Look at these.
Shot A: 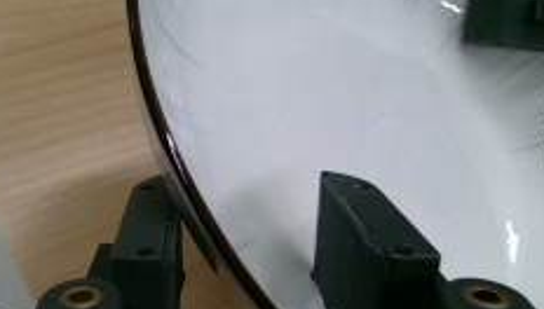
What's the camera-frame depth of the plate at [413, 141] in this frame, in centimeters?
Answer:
Somewhere near 18.7 cm.
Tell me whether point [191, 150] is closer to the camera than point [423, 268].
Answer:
no
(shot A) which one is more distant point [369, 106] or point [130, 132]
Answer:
point [130, 132]
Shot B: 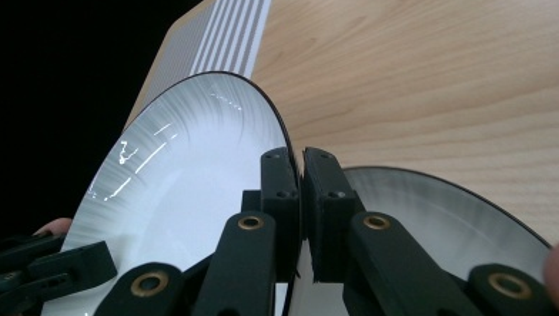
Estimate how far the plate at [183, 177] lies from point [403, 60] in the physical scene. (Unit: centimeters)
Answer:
Approximately 17.0 cm.
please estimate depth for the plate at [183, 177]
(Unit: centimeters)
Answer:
I'd say 17.3 cm.
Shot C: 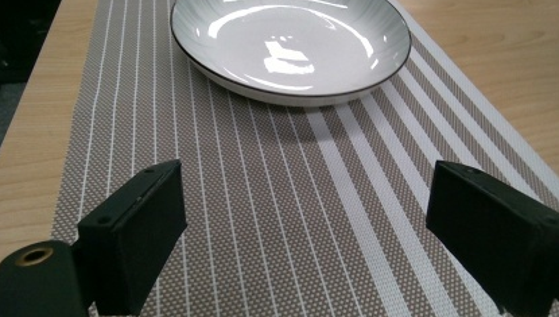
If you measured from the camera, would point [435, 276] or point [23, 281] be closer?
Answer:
Point [23, 281] is the nearer one.
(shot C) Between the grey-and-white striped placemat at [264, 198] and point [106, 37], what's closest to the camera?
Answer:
I'd say the grey-and-white striped placemat at [264, 198].
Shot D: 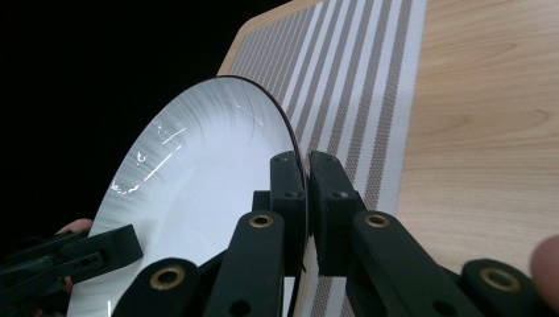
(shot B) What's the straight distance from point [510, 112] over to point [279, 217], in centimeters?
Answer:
Around 15.3 cm.
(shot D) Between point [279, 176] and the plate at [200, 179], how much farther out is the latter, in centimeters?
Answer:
by 8.9 cm
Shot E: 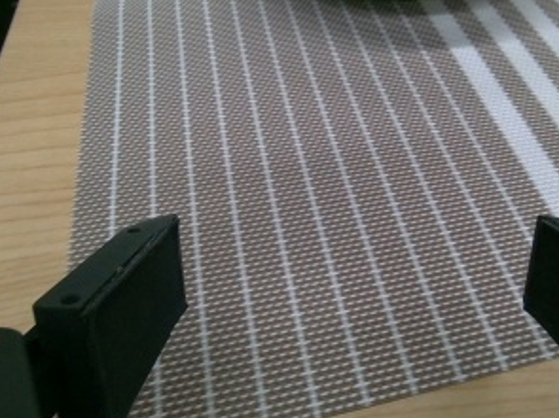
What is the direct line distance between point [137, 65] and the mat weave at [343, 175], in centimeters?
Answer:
It comes to 10.1 cm.
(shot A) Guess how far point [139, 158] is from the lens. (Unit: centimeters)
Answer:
Estimated at 20.6 cm.
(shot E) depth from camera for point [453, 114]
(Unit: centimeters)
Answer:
It's about 15.3 cm away.
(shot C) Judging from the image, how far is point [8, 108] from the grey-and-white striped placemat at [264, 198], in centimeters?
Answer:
Roughly 129.1 cm.
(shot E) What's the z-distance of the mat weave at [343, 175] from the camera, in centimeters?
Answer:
Its depth is about 14.0 cm.
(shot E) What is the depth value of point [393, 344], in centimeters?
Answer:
Approximately 10.9 cm.
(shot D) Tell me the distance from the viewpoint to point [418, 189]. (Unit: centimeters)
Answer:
It's roughly 20.3 cm from the lens.
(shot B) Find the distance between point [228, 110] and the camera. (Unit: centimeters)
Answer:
Close to 15.2 cm.
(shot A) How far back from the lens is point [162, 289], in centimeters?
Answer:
7.2 cm, roughly.
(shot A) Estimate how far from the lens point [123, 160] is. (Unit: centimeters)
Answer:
It's about 20.1 cm away.
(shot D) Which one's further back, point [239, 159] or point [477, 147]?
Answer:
Point [477, 147], by depth.
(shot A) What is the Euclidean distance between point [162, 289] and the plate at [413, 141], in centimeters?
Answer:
About 13.4 cm apart.
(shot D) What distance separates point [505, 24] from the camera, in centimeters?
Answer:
Roughly 22.2 cm from the viewpoint.
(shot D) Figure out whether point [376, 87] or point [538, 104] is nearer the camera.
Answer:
Point [538, 104] is the nearer one.
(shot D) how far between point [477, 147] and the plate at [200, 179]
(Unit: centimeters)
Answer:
Just about 18.5 cm.
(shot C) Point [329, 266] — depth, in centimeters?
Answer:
Maybe 14.7 cm.
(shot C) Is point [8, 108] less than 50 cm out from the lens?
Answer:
no
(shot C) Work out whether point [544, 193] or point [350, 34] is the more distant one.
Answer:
That would be point [350, 34].
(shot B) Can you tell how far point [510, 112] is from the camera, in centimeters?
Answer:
I'd estimate 16.3 cm.
